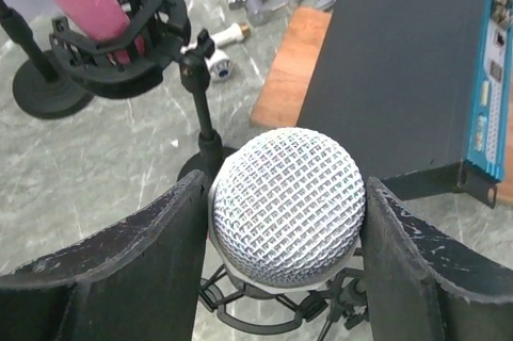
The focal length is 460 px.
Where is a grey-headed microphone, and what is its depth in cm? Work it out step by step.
Location: (287, 190)
Endpoints: (286, 128), (286, 291)
Size in the image = 291 − 128 = 163 px
True size ≈ 4.5 cm
Distance = focal length × true size / size in the image = 460 × 4.5 / 163 = 12.7 cm
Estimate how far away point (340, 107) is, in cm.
52.6
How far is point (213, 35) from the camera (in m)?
0.677
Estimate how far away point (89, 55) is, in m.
0.335
